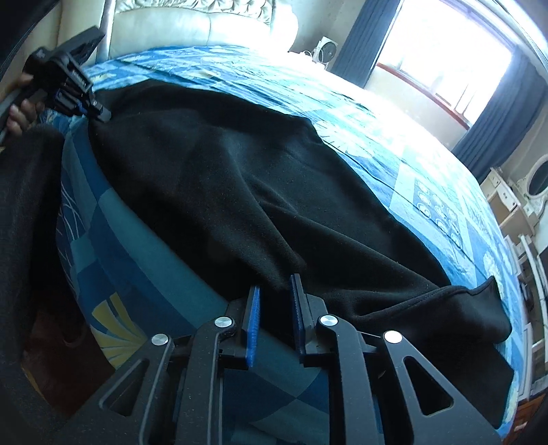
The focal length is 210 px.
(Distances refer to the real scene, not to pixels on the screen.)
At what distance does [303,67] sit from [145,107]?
1213 millimetres

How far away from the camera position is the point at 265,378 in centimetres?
10.0

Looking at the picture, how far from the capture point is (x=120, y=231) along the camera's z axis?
4.98 inches

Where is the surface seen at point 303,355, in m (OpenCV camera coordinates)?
(0.009, 0.045, 0.064)

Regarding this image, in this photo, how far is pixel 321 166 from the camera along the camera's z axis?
223 millimetres

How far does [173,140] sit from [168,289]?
0.455 feet

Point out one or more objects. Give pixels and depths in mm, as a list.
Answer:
- pants (239, 192): 148 mm
- bed (428, 178): 403 mm

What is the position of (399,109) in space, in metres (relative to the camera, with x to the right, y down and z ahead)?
(1.738, -1.706, 2.252)

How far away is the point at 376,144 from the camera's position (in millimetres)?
405

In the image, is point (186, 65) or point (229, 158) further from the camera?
point (186, 65)

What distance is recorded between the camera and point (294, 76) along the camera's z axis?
67.3 cm

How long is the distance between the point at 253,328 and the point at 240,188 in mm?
101

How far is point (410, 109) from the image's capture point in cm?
216.2

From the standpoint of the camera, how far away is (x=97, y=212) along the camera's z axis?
0.129 metres

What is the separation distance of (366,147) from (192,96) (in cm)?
32.0

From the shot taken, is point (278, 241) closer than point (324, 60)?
Yes

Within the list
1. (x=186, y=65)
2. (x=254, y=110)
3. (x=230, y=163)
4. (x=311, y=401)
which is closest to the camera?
(x=311, y=401)

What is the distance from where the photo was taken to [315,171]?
0.216 metres
